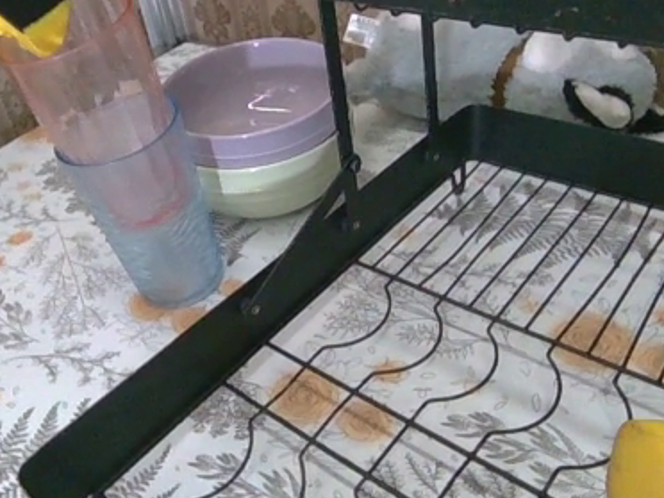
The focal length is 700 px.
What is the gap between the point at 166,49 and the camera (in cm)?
96.1

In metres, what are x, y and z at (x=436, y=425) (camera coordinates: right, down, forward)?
(0.056, 0.097, 0.401)

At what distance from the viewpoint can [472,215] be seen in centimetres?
54.2

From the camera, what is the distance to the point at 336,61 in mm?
378

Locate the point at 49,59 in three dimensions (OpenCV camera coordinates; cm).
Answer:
(-15.2, -10.2, 35.5)

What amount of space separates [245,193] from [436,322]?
0.167 meters

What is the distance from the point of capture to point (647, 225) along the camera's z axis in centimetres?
51.0

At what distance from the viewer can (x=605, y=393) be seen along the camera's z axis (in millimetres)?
406

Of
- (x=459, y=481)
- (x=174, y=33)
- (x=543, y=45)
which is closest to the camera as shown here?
(x=459, y=481)

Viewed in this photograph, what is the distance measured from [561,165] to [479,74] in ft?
0.400

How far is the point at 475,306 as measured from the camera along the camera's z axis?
1.541ft

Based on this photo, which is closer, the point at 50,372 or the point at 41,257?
the point at 50,372

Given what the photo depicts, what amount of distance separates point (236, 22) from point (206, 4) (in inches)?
2.12

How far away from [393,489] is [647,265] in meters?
0.237

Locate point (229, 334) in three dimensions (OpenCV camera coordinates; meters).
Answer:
(-0.059, 0.049, 0.401)

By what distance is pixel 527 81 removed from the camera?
56.3cm

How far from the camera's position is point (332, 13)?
0.351m

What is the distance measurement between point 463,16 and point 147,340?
31.8 cm

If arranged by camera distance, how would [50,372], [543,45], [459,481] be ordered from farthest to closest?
[543,45], [50,372], [459,481]

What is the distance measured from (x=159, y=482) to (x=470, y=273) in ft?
0.801

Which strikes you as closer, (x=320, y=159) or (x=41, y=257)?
(x=320, y=159)

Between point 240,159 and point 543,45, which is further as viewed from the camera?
point 543,45

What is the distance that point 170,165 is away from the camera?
428 mm
